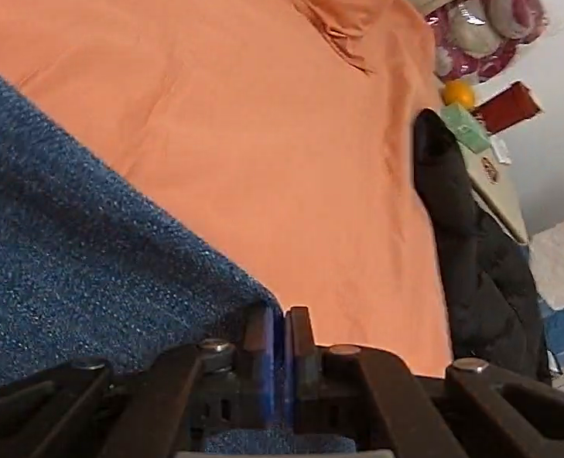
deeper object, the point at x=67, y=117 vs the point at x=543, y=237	The point at x=543, y=237.
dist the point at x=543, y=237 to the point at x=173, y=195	103cm.
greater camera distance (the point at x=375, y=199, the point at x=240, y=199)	The point at x=375, y=199.
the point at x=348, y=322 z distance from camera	48cm.
